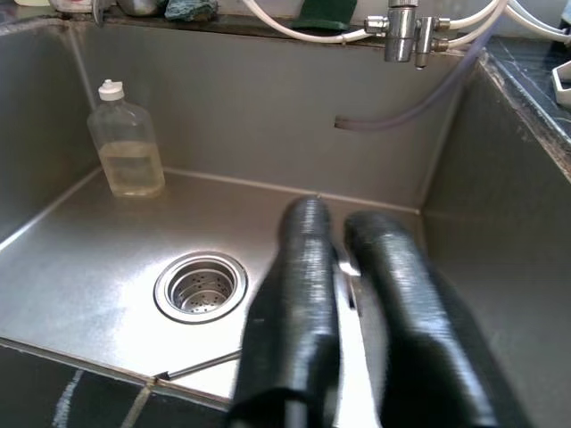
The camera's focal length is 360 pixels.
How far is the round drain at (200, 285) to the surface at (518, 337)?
About 33.1 centimetres.

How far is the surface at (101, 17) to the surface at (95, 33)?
About 2.5 centimetres.

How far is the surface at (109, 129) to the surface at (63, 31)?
About 14.4 centimetres.

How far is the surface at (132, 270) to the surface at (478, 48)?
About 47.1 centimetres.

